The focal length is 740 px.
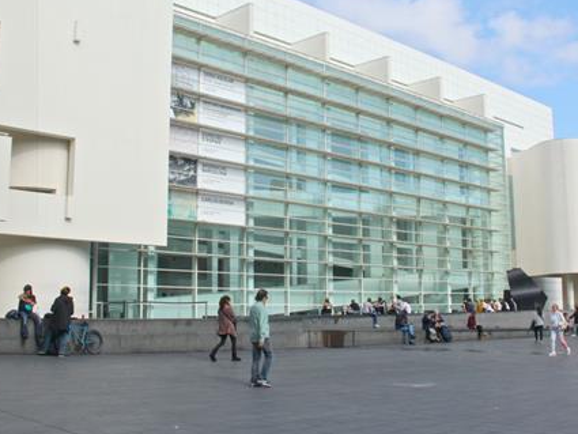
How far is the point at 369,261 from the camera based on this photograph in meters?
45.3

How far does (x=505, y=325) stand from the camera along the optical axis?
43.8 metres

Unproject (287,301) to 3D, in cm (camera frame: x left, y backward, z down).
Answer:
(7, -4000, 452)

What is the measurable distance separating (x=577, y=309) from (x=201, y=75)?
20.8 m

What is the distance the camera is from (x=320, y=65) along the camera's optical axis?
42.9 meters

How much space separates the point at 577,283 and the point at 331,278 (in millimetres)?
30532

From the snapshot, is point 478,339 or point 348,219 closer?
point 478,339

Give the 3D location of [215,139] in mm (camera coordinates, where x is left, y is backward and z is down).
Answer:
(3660, -36997, -3870)

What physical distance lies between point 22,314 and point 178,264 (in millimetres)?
16459

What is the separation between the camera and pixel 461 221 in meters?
53.3

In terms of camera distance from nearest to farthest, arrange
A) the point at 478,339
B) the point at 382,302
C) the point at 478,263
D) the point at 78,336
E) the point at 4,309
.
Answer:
the point at 78,336, the point at 4,309, the point at 478,339, the point at 382,302, the point at 478,263

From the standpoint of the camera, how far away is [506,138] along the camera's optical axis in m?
65.5

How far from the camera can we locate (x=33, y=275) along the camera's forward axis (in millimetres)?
27080

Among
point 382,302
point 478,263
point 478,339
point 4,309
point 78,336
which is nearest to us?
point 78,336

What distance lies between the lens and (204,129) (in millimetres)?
36423

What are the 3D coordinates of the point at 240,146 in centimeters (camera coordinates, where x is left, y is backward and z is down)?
(252, -3820, -364)

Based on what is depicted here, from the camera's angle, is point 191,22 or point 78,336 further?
point 191,22

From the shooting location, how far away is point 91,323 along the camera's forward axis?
20517mm

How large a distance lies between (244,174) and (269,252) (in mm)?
4395

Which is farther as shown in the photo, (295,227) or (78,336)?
(295,227)

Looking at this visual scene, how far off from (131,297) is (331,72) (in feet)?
60.8

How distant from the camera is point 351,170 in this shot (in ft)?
147

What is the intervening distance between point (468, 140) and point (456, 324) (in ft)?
61.3
